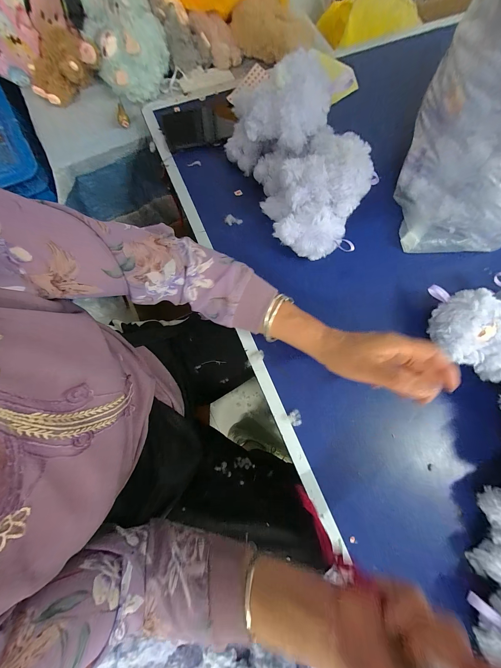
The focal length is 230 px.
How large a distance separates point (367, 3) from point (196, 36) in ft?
1.99

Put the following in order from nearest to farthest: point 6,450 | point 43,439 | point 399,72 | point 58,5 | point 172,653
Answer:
1. point 6,450
2. point 43,439
3. point 58,5
4. point 399,72
5. point 172,653

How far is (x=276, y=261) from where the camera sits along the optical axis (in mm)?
397

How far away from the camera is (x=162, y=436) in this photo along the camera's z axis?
1.239 ft

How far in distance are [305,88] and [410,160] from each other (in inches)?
8.02

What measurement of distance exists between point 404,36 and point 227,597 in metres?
0.99

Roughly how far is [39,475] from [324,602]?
28.1 centimetres

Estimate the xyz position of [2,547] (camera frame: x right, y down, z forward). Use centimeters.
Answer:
(-18.4, 15.9, 17.3)

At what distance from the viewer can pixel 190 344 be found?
46.3cm

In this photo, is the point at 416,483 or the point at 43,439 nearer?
the point at 43,439

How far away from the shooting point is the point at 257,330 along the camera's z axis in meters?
0.35

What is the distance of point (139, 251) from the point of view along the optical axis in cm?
25.5

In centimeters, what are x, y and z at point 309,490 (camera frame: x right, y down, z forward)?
(8.1, 21.4, 31.7)

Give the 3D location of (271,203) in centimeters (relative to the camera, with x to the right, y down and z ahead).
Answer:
(3.3, -21.1, 37.7)

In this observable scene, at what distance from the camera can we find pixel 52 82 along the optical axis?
42.3cm

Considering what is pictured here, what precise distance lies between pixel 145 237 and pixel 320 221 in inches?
9.18

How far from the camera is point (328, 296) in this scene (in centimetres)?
41.0

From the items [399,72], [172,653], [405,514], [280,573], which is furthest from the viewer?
[172,653]

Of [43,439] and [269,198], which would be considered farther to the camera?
[269,198]

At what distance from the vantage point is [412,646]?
0.16 m

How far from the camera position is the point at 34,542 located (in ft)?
0.62

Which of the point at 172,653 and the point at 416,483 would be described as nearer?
the point at 416,483

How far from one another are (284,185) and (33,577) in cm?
49.2
